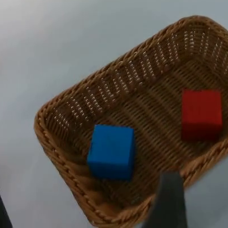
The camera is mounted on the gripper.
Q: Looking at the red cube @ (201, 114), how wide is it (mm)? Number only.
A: 50
